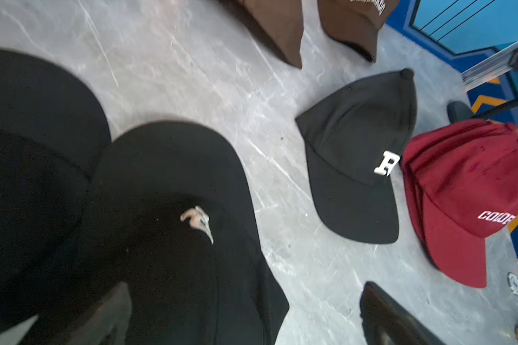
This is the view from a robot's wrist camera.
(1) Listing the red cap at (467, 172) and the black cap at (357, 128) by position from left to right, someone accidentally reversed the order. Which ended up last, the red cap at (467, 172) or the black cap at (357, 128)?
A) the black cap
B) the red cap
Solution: A
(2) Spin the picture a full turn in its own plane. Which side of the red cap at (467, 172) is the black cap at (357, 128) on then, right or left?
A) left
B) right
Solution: A
